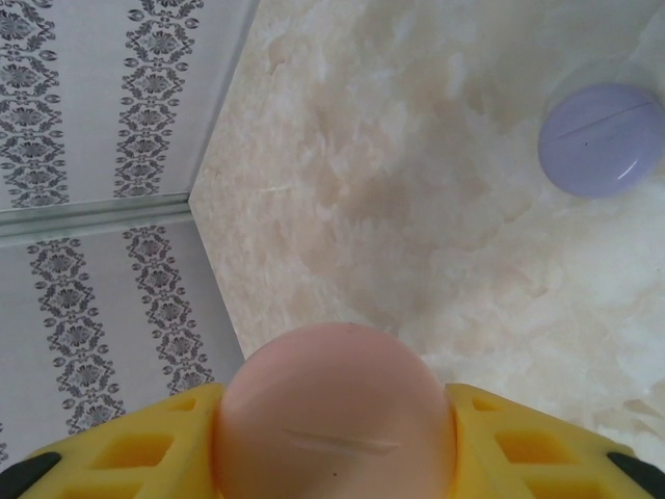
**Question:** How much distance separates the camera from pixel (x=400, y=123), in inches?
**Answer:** Around 11.2 in.

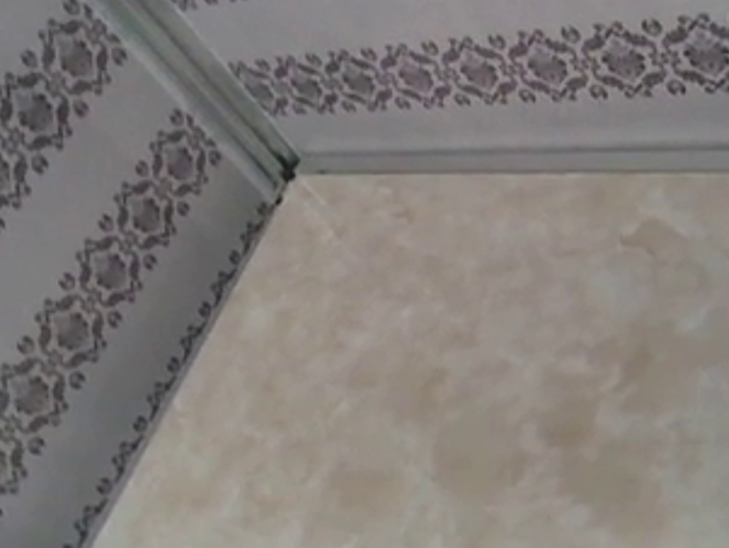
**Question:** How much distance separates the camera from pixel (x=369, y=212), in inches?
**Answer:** Around 31.7 in.

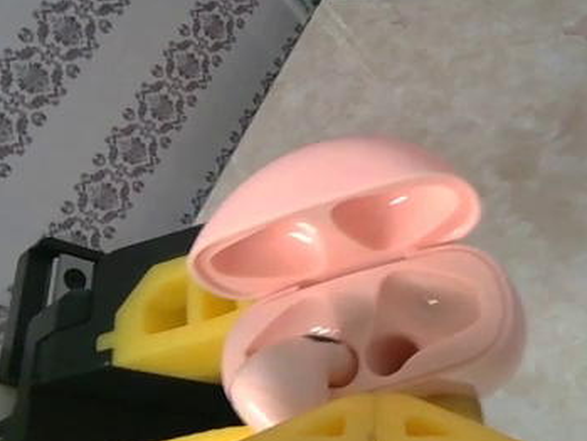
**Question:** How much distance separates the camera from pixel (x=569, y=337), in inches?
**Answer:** Around 16.9 in.

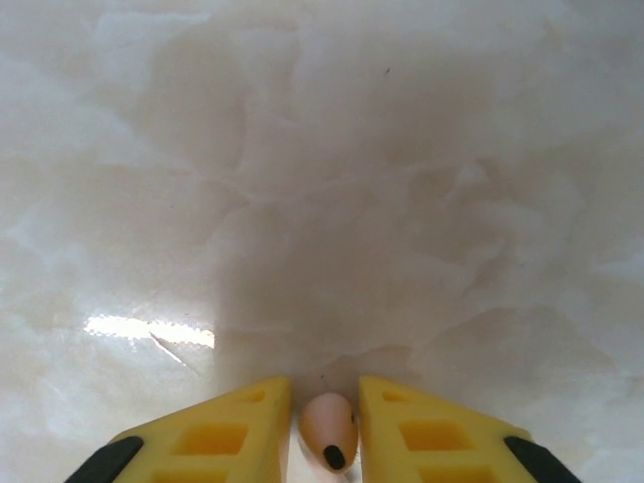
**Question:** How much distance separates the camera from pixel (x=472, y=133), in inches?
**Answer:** Around 3.0 in.

